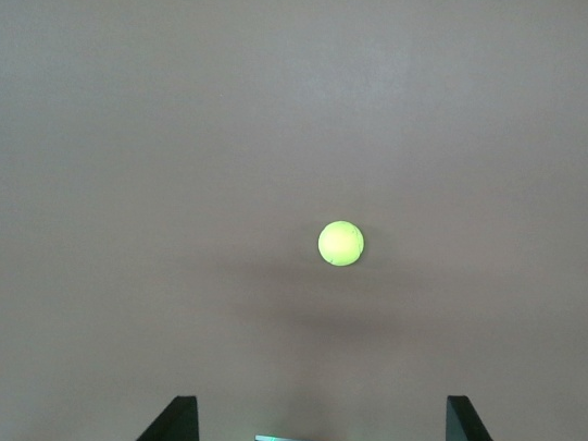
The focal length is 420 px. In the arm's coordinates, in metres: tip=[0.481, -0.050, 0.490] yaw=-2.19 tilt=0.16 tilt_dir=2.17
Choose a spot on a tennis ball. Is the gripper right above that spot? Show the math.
Tennis ball: pixel (340, 241)
Spot straight below the gripper: (360, 207)
Error right in the image ~ -0.028 m
Error up in the image ~ -0.041 m
Image right, in the arm's axes = (cos(yaw), sin(yaw)) = (cos(-2.19), sin(-2.19)) = (-0.580, -0.814)
Image up, in the arm's axes = (-sin(yaw), cos(yaw)) = (0.814, -0.580)
Move = error right * image right + error up * image up = -0.028 * (-0.580, -0.814) + (-0.041) * (0.814, -0.580) = (-0.017, 0.047) m
Target = tip + move = (0.481, -0.050) + (-0.017, 0.047) = (0.464, -0.003) m
Length of the move = sqrt((-0.017)**2 + 0.047**2) = 0.050 m
Lined up (within 0.02 m)? 0.050 >= 0.02, so no
